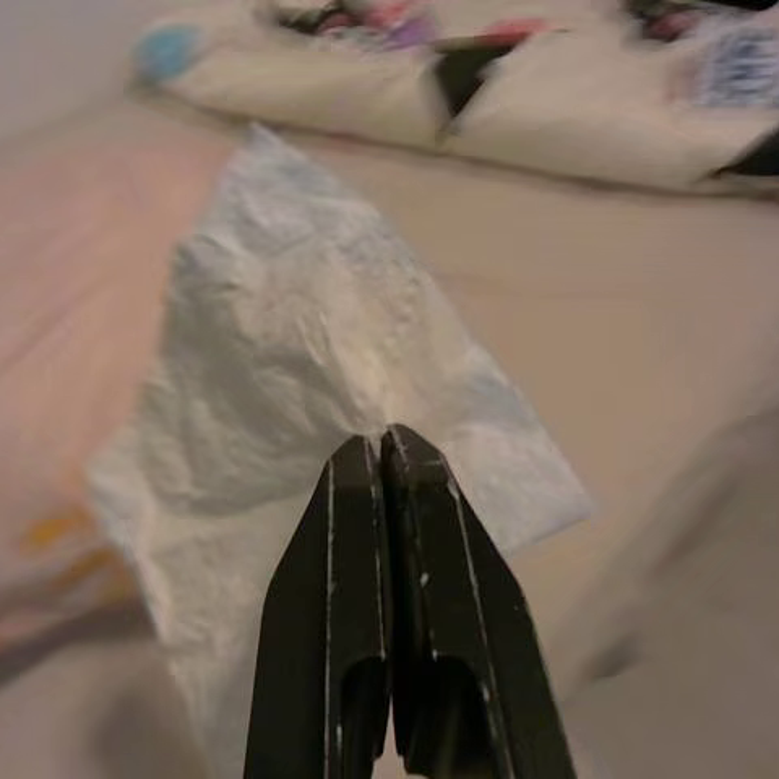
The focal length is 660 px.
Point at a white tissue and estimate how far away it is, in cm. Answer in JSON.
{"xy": [310, 336], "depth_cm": 12.7}
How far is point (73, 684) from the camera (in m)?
0.380
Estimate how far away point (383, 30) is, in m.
0.981
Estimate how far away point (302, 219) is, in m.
0.149
